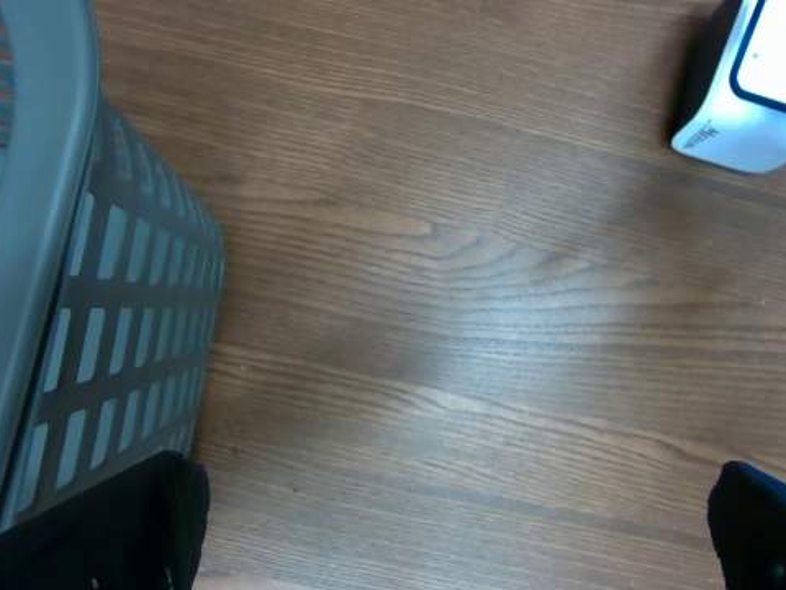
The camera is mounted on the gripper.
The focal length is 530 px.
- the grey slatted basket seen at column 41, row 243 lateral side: Left
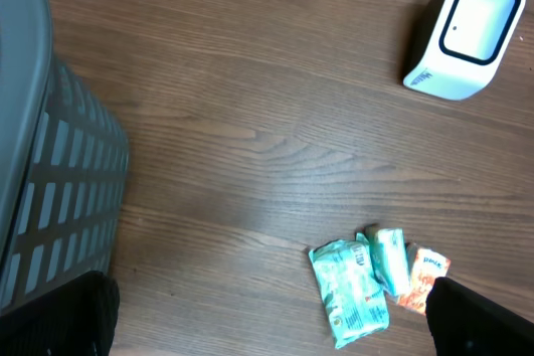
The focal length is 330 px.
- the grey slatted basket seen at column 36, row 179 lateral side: Left
